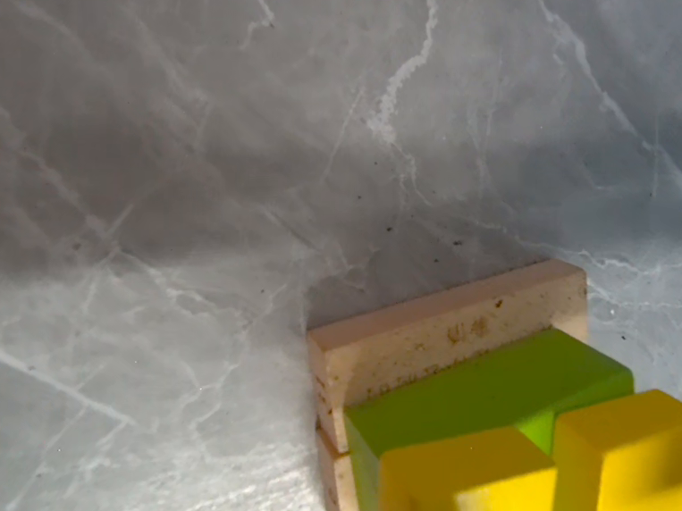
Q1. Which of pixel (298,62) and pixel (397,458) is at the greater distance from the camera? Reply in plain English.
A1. Comparing how far pixel (298,62) and pixel (397,458) are from the camera, the farther is pixel (298,62).

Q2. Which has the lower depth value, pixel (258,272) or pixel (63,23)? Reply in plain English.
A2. Looking at pixel (258,272) and pixel (63,23), what sits nearer the lens is pixel (63,23).

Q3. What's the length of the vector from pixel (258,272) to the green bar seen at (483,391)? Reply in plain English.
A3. From pixel (258,272) to the green bar seen at (483,391) it is 5.7 cm.

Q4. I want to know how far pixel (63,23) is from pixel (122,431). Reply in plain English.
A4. The 3D distance between pixel (63,23) and pixel (122,431) comes to 7.8 cm.

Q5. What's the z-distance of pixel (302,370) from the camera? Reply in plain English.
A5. The camera depth at pixel (302,370) is 15.0 cm.

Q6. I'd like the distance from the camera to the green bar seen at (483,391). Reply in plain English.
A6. The depth of the green bar seen at (483,391) is 13.4 cm.

